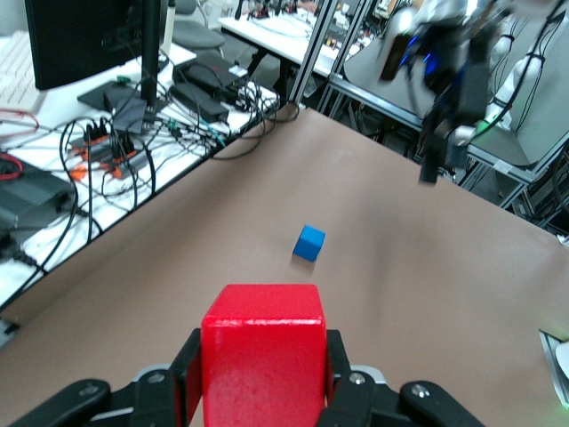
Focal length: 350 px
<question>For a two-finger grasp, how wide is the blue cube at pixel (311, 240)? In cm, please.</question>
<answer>The blue cube at pixel (311, 240) is approximately 5.1 cm in width.</answer>
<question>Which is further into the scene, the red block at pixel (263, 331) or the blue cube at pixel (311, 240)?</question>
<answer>As for the red block at pixel (263, 331) and the blue cube at pixel (311, 240), the farther away is the blue cube.</answer>
